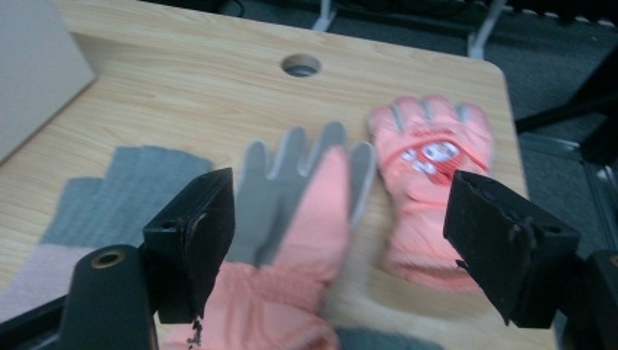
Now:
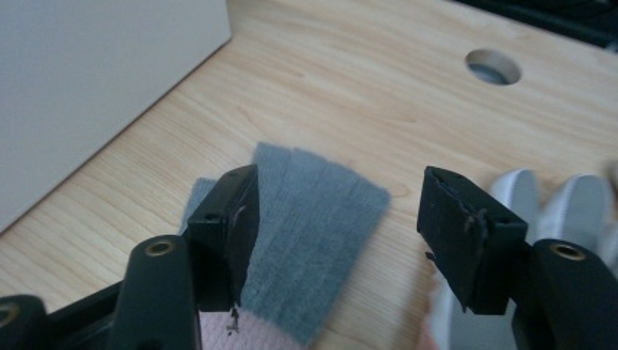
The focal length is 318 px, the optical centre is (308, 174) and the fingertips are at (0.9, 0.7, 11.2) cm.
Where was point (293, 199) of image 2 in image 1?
[139, 178]
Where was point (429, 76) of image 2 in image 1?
[252, 80]
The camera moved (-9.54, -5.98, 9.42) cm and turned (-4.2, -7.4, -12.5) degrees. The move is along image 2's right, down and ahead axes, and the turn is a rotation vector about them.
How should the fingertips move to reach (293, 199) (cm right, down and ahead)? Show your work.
Match in image 1: (139, 178)
Lens distortion: small
Corrected for the turn = (139, 178) rotated by (4.2, 7.4, 12.5) degrees = (193, 125)
Parallax in x = 193 - 293 = -100 px
Pixels from centre = 193 - 308 = -115 px
Depth = (focal length * move right - pixels from centre * move ahead) / parallax = (318 * (-9.54) - (-115) * 9.42) / (-100) = (-3033.72 - (-1083.3)) / (-100) = -1950.42 / (-100) = 19.5 cm
Right of the camera = (x - centre x) * depth / focal length = (293 - 308) * 19.5 / 318 = -0.9 cm
Down from the camera = (y - centre y) * depth / focal length = (199 - 174) * 19.5 / 318 = 1.5 cm
Offset = (right, down, depth) - fingertips = (-0.9, 1.5, 19.5) - (0.9, 0.7, 11.2) = (-1.8, 0.8, 8.3) cm
Would closing now pinch that exact spot? no
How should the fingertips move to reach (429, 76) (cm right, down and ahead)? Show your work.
Match in image 1: (252, 80)
Lens distortion: small
Corrected for the turn = (252, 80) rotated by (4.2, 7.4, 12.5) degrees = (317, 50)
Parallax in x = 317 - 429 = -112 px
Pixels from centre = 317 - 308 = 9 px
Depth = (focal length * move right - pixels from centre * move ahead) / parallax = (318 * (-9.54) - 9 * 9.42) / (-112) = (-3033.72 - 84.78) / (-112) = -3118.5 / (-112) = 27.8 cm
Right of the camera = (x - centre x) * depth / focal length = (429 - 308) * 27.8 / 318 = 10.6 cm
Down from the camera = (y - centre y) * depth / focal length = (76 - 174) * 27.8 / 318 = -8.6 cm
Offset = (right, down, depth) - fingertips = (10.6, -8.6, 27.8) - (0.9, 0.7, 11.2) = (9.7, -9.3, 16.6) cm
Would closing now pinch that exact spot? no
